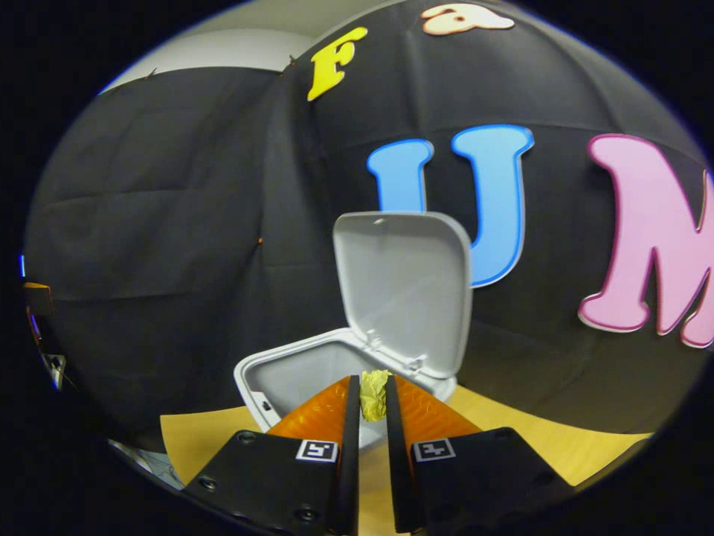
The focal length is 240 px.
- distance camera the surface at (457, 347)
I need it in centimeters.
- approximately 20.0 cm
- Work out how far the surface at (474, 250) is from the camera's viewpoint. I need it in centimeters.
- approximately 35.2 cm
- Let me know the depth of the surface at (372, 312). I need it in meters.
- approximately 0.300 m
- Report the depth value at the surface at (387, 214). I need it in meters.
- approximately 0.227 m
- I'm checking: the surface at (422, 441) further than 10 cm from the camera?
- nope
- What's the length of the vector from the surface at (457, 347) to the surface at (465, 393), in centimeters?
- approximately 40.5 cm
